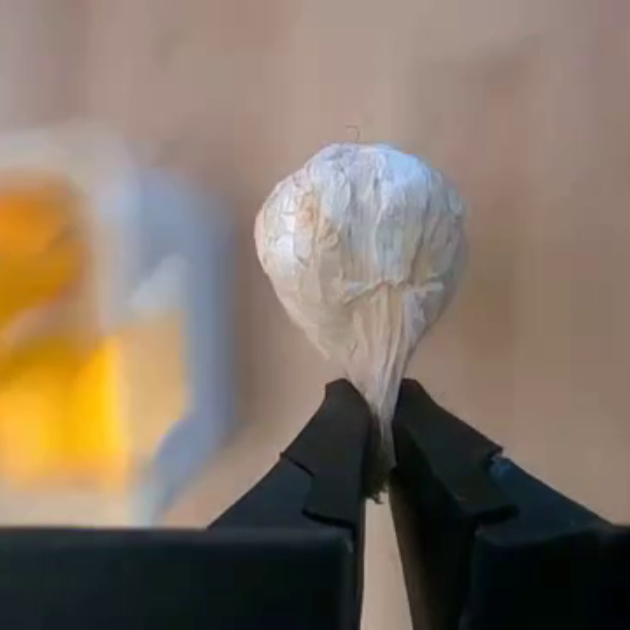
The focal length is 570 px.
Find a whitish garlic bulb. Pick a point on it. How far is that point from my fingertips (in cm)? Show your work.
Where the fingertips would meet: pixel (375, 419), depth ≈ 11.0 cm
Whitish garlic bulb: pixel (359, 235), depth ≈ 9.9 cm
Ahead = object depth - fingertip depth = 9.9 - 11.0 = -1.1 cm
Right of the fingertips ≈ -0.4 cm
Down from the fingertips ≈ -3.4 cm
Straight-line distance = √(ahead² + right² + down²) = √((-1.1)² + (-0.4)² + (-3.4)²) = 3.6 cm
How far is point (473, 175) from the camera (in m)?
0.212
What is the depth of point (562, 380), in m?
0.210
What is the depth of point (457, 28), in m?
0.209
